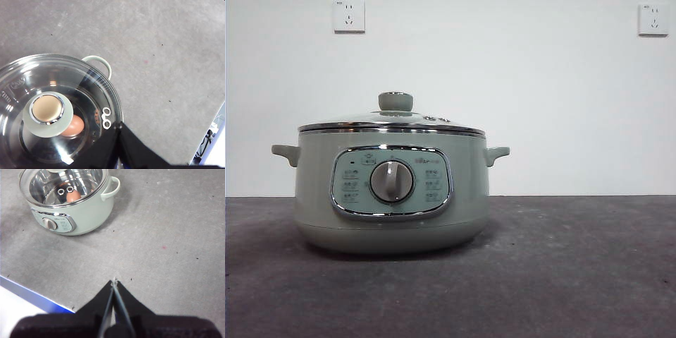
Query: How far does the camera sit from the seated lid near [46, 122]? [centimetres]
Result: Relative to the camera, the seated lid near [46, 122] sits at a depth of 27.3 cm.
Query: Distance from the surface at [79, 37] to the seated lid near [46, 122]? [centimetres]
Result: Measured point to point, the seated lid near [46, 122] and the surface at [79, 37] are 33.8 cm apart.
Query: Does the surface at [170, 41] or the surface at [12, 84] sit farther from the camera?
Result: Checking the surface at [170, 41] against the surface at [12, 84], the farther from the camera turns out to be the surface at [170, 41].
Query: I'd like to know which is nearer the camera: the surface at [153, 138] or the surface at [26, 60].
Result: Of the surface at [153, 138] and the surface at [26, 60], the one in front from the camera's view is the surface at [26, 60].
Query: Which is closer to where the photo was taken from, the surface at [52, 129] or the surface at [198, 116]?
Result: In this photo, of the surface at [52, 129] and the surface at [198, 116], the one closer to the camera is the surface at [52, 129].
Query: depth from camera for the surface at [79, 37]
[centimetres]
Result: The z-distance from the camera to the surface at [79, 37] is 55.6 cm.
